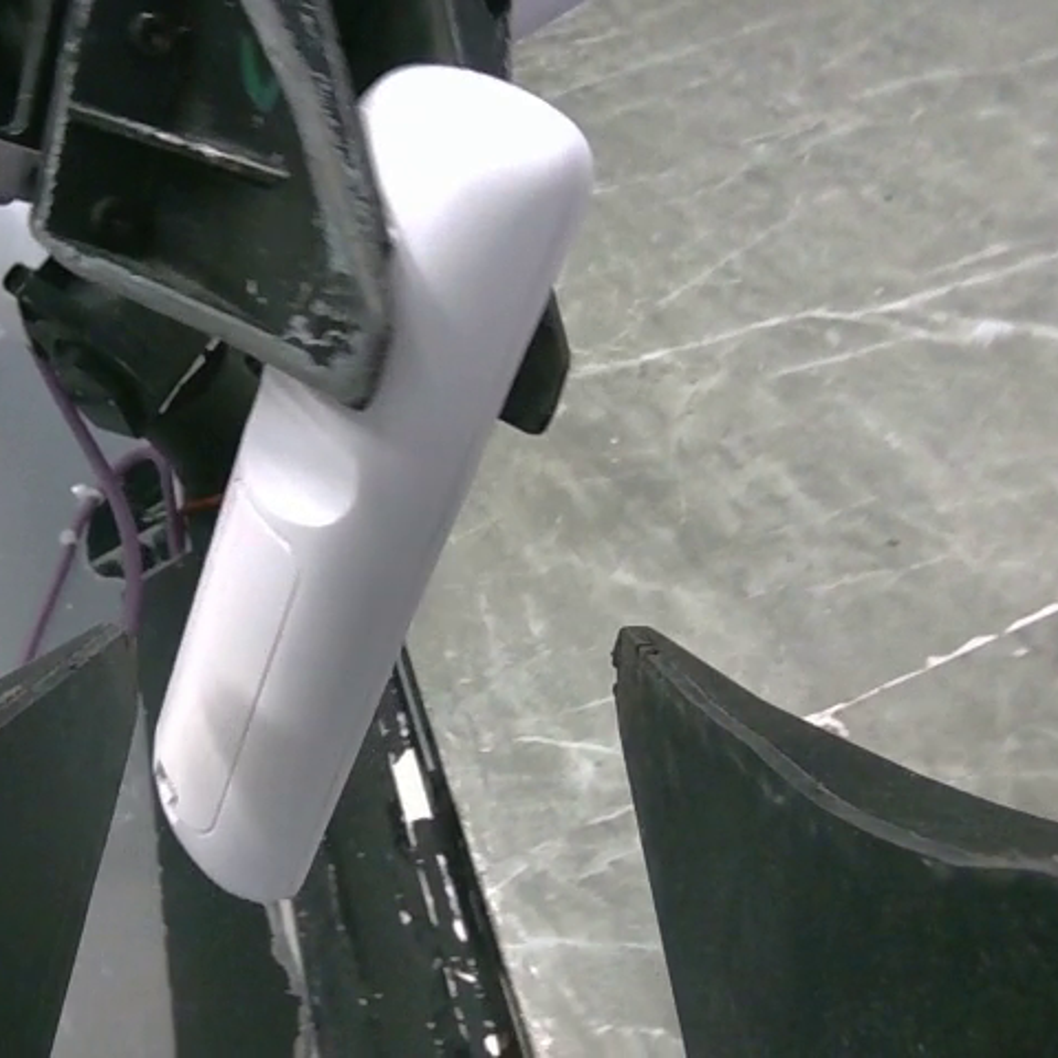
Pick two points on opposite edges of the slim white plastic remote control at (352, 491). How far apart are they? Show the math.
Physical size ≈ 13.7 cm
Opposite edges: (215, 879), (499, 82)
Apparent size = √((499 − 215)² + (879 − 82)²) = 846 px
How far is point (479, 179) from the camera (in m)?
0.119
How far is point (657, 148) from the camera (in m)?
0.515
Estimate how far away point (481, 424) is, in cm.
13.3
